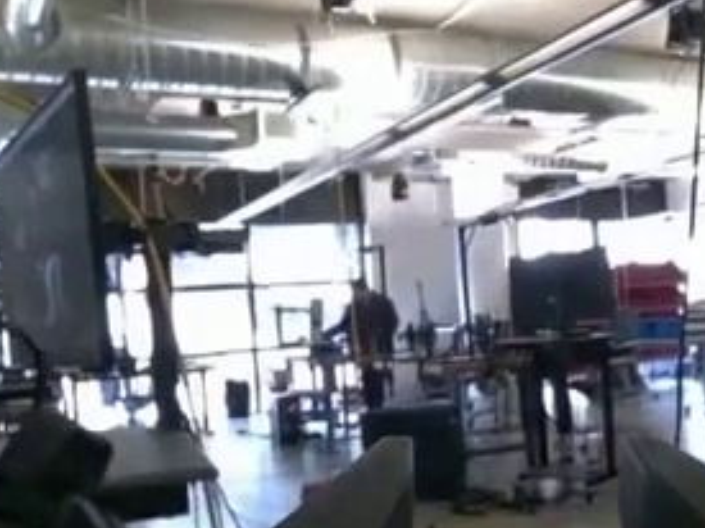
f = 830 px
Can you tell how far the point at 703,375 is from the camera? No need to be exact. About 5.0 m
how far is it the point at 37,39 to the point at 262,180
No need to be exact. About 1.8 m
camera to the point at 262,180 distance pls
No need to be exact. About 5.7 m
Camera-to-point at 37,39 range? No need to be exact. About 4.3 m
How far off is the point at 329,460 from the point at 439,488? No need to be exact. About 0.7 m
